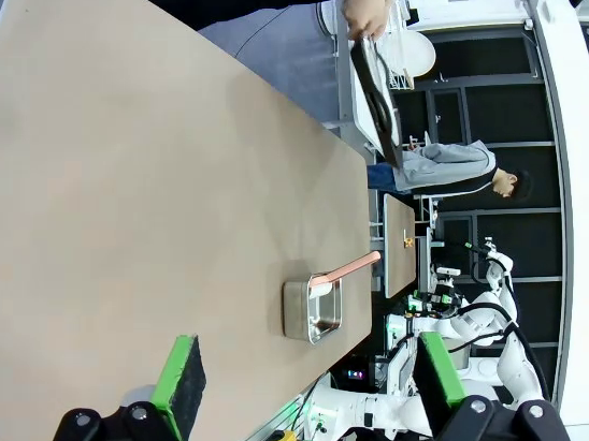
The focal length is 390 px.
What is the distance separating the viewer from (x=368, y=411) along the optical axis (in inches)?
41.17

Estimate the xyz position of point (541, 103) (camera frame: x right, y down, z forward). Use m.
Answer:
(2.807, -1.372, 3.721)

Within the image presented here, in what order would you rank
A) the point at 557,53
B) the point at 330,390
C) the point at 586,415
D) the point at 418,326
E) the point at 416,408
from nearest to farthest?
the point at 416,408 < the point at 330,390 < the point at 418,326 < the point at 586,415 < the point at 557,53

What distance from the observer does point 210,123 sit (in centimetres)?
52.4

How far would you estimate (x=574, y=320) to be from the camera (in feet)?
10.469

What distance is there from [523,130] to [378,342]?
3211 millimetres

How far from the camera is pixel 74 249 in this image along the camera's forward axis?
0.321m

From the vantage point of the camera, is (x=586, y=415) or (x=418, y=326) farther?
(x=586, y=415)

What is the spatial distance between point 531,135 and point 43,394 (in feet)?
15.315

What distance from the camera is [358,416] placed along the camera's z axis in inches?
41.58

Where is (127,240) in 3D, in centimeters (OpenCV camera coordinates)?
(-17.4, 2.0, 38.2)

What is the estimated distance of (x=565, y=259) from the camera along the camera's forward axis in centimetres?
347.5

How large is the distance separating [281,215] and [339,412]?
70.5cm

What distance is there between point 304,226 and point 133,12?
0.534 meters

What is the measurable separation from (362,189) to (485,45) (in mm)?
4029

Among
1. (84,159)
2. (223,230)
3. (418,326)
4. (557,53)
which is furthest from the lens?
(557,53)

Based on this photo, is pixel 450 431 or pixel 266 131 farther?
pixel 266 131

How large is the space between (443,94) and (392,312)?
3.110 metres

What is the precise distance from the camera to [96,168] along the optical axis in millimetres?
349

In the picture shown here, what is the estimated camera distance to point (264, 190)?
66.0cm

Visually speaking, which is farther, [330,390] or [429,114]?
[429,114]

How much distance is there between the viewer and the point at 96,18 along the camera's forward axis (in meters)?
0.338

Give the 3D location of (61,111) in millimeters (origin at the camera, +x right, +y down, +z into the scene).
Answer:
(-215, -103, 308)
